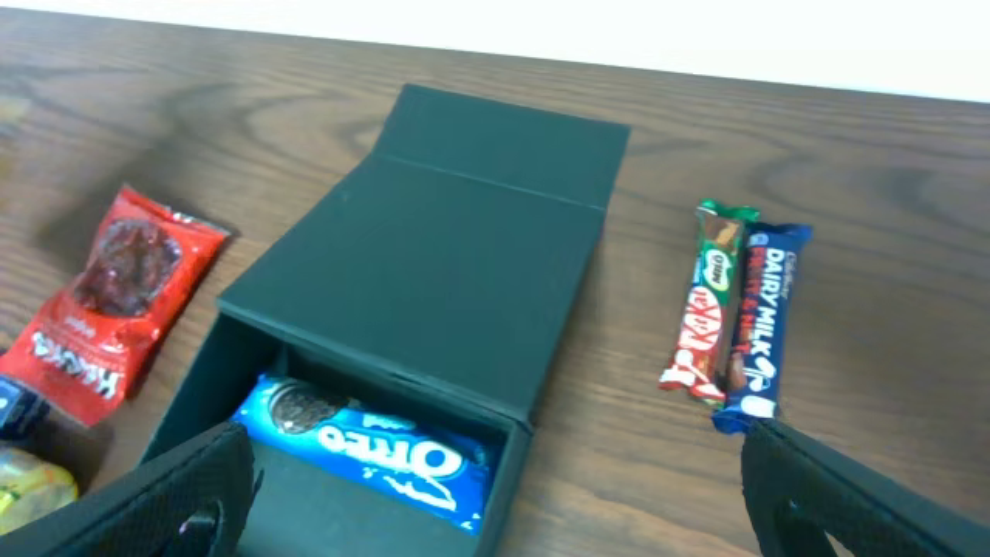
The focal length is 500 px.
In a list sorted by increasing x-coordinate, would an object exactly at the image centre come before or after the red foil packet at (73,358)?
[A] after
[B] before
[A]

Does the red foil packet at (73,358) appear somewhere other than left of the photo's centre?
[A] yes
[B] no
[B]

